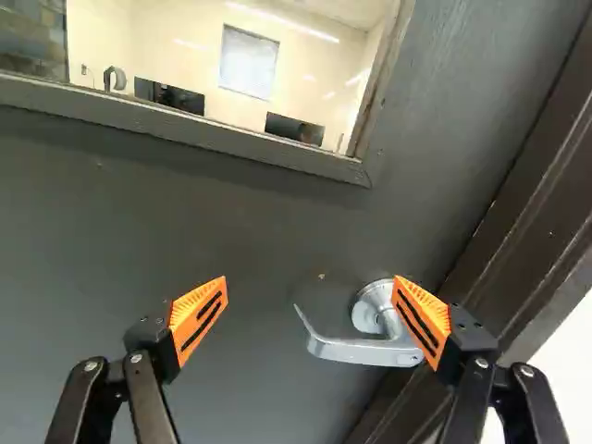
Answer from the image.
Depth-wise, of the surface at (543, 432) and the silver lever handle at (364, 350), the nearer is the surface at (543, 432).
